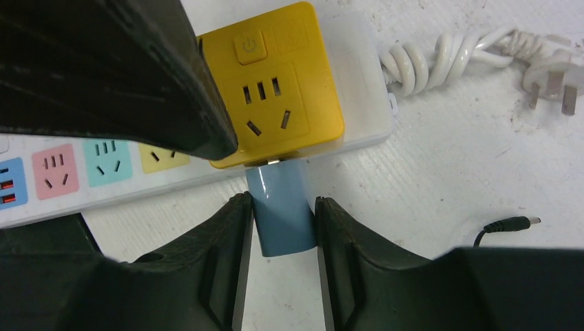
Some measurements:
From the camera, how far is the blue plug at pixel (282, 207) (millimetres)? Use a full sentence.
Seen from the camera, the blue plug at pixel (282, 207) lies at a depth of 132 millimetres.

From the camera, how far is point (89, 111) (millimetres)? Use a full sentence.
Seen from the camera, point (89, 111) lies at a depth of 71 millimetres.

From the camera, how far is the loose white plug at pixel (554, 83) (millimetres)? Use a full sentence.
Seen from the camera, the loose white plug at pixel (554, 83) lies at a depth of 178 millimetres.

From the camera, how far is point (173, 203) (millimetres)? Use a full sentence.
Seen from the camera, point (173, 203) lies at a depth of 223 millimetres.

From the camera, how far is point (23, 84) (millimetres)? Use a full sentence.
Seen from the camera, point (23, 84) lies at a depth of 63 millimetres.

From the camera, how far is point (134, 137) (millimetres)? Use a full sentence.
Seen from the camera, point (134, 137) lies at a depth of 81 millimetres.

